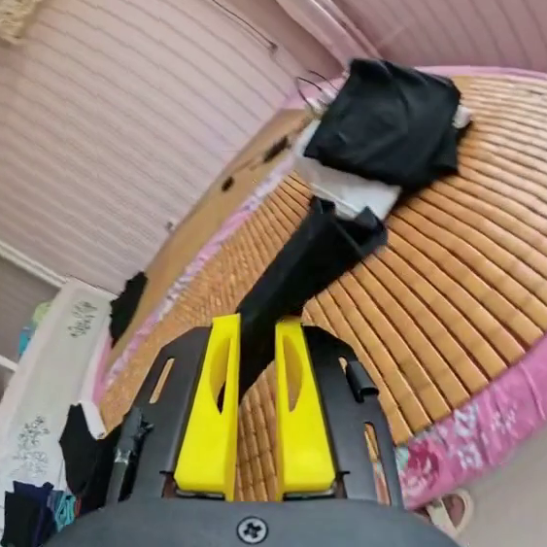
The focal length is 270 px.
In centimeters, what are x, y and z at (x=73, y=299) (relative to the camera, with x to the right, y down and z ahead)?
(-168.8, 16.7, 192.2)

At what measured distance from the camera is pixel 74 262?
204.6 centimetres

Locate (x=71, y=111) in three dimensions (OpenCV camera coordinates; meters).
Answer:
(-1.419, -1.253, 1.484)

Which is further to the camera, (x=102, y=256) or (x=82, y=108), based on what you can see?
(x=102, y=256)

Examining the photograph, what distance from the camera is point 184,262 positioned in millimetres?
1380

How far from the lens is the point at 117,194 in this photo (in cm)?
189.7

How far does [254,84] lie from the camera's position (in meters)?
1.732

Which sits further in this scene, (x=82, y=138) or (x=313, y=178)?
(x=82, y=138)

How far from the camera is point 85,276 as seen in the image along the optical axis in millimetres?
2135

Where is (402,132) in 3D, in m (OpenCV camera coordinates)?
(0.236, -0.263, 0.443)

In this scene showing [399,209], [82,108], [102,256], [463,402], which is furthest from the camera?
[102,256]

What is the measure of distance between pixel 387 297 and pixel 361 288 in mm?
55

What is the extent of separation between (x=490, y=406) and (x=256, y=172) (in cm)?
128.2

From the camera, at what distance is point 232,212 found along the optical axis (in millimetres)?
1213

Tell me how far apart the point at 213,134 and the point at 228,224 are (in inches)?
43.96

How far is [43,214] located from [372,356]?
2559 mm

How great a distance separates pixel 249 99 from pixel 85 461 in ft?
7.608

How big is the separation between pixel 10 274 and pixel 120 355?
1629 mm

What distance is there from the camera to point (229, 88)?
5.628ft

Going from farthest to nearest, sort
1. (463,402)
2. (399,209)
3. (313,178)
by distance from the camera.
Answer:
(313,178)
(399,209)
(463,402)

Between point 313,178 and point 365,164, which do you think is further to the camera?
point 313,178

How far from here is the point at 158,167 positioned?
1889mm

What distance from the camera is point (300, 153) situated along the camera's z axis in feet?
1.866
